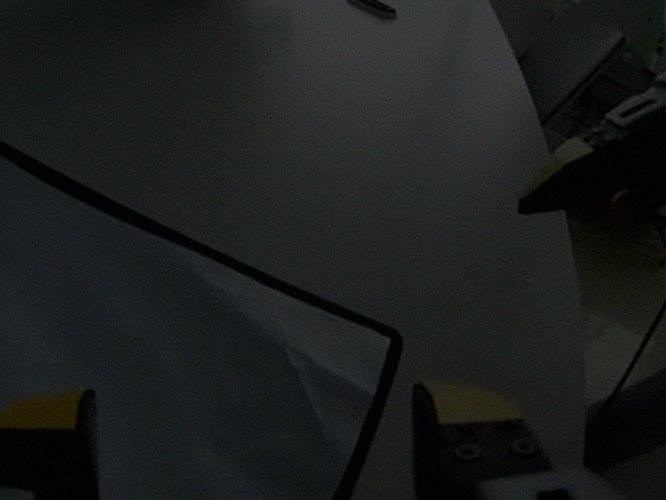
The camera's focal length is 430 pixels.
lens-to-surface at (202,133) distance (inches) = 12.4
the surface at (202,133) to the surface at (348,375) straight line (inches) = 8.8
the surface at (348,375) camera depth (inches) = 7.6
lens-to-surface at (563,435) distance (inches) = 8.2
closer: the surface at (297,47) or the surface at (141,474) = surface at (141,474)
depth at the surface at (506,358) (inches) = 9.4
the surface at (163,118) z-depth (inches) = 12.5
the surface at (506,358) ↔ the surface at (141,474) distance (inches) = 8.0
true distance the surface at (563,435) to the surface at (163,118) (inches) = 14.4
